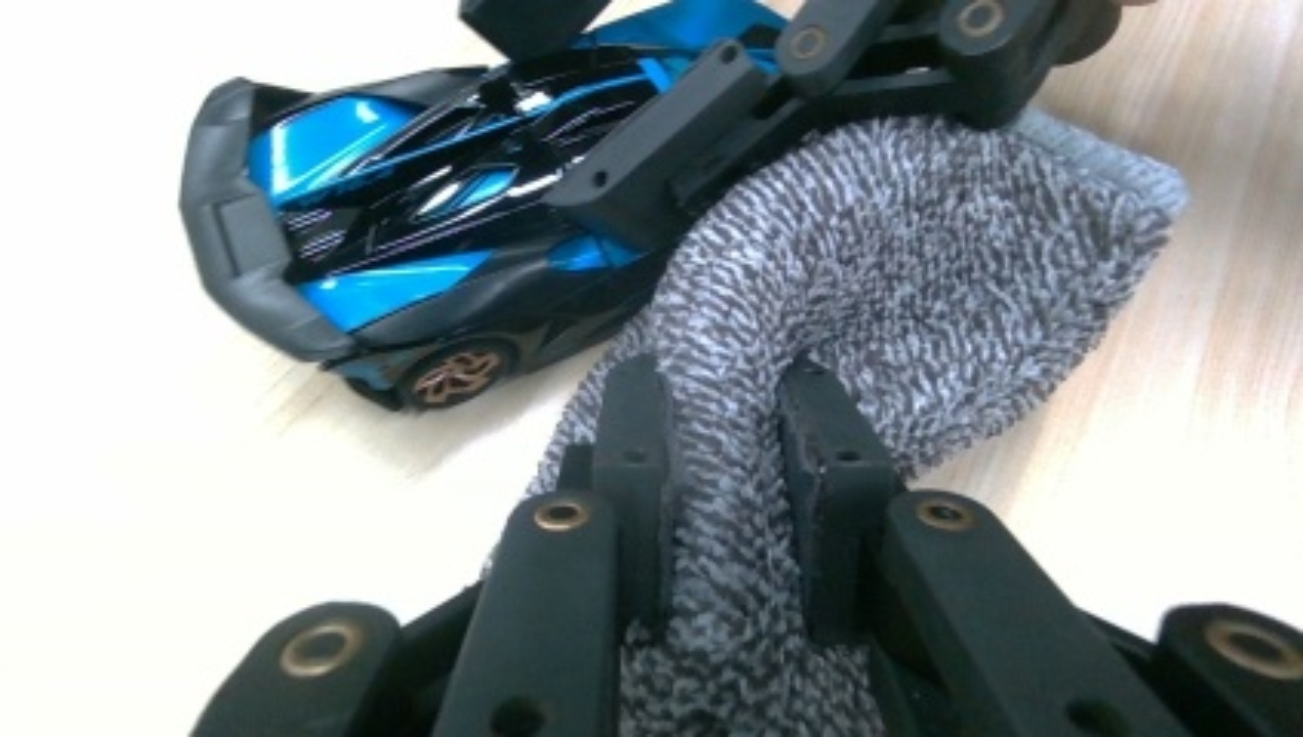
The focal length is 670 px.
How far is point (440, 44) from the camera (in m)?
0.180
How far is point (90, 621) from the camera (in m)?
0.115
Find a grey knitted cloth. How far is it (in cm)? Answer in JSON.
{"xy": [935, 250], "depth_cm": 8.8}
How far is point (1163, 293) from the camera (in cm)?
16.5
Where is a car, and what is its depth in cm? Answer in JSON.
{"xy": [391, 256], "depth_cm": 11.9}
